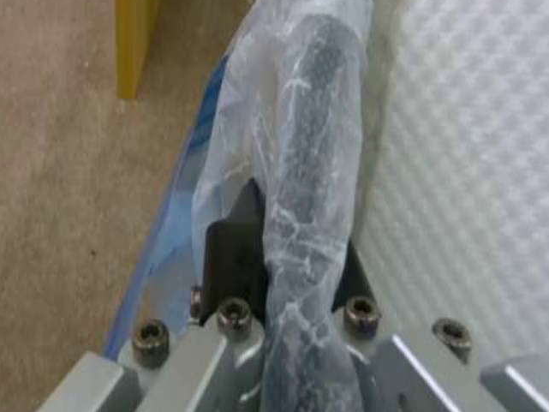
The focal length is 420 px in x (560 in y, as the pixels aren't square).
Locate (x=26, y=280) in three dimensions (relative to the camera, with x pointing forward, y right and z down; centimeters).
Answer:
(39.8, -24.9, 5.6)

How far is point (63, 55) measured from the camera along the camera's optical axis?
0.587 m

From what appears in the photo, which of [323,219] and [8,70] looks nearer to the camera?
[323,219]

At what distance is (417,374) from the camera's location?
0.259 ft

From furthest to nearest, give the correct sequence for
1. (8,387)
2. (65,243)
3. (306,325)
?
(65,243) → (8,387) → (306,325)

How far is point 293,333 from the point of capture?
0.095 m

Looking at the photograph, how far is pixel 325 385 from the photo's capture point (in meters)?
0.094

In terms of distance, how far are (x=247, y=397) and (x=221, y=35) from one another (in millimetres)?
656

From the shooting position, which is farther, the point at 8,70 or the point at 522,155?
the point at 8,70

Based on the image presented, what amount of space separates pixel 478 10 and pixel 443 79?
0.064 ft

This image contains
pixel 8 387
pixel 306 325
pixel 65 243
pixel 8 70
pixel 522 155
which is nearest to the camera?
pixel 306 325

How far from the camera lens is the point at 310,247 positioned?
103 millimetres

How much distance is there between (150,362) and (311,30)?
0.076 meters

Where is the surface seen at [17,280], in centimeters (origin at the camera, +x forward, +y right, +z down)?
(39.5, -25.8, 5.6)

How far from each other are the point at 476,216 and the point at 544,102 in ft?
0.112

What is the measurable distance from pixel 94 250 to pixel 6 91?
0.240 metres

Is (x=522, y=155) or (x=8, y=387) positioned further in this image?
(x=8, y=387)

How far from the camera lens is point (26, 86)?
53.7 centimetres

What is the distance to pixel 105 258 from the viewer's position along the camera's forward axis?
431 millimetres

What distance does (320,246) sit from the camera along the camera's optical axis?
103 mm

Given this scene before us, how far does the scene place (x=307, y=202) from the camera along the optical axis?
10.5 cm

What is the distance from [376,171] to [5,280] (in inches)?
15.21

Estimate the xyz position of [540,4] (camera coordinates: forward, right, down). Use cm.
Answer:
(14.6, 8.6, -4.9)
